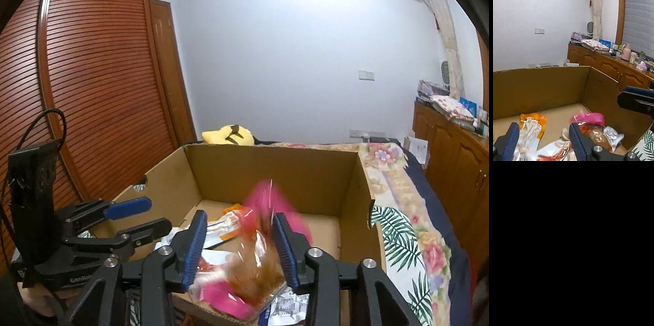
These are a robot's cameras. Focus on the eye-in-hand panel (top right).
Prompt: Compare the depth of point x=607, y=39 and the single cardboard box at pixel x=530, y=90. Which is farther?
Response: point x=607, y=39

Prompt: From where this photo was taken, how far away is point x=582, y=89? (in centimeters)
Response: 36.9

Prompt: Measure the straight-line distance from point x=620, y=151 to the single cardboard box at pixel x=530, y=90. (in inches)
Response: 10.4

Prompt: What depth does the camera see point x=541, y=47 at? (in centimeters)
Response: 193.3

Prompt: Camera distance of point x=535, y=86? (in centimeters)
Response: 27.1

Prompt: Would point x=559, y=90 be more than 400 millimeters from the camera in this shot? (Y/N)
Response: N

